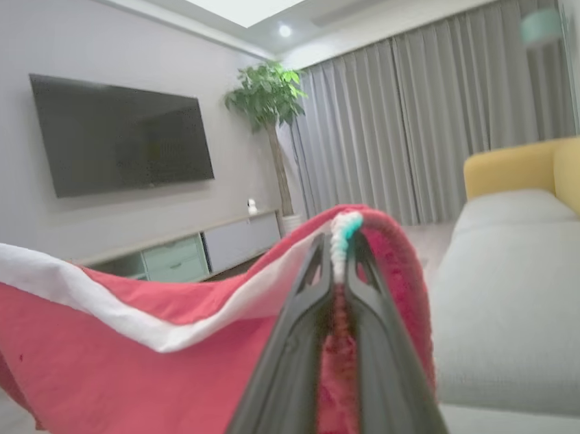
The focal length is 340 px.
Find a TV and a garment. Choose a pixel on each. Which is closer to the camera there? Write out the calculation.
TV: pixel (120, 132), depth ≈ 228.3 cm
Garment: pixel (123, 346), depth ≈ 16.6 cm
Compare the depths: 16.6 < 228.3
Answer: garment
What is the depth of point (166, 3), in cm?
270.3
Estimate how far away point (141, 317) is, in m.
0.17
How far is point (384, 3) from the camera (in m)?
3.46
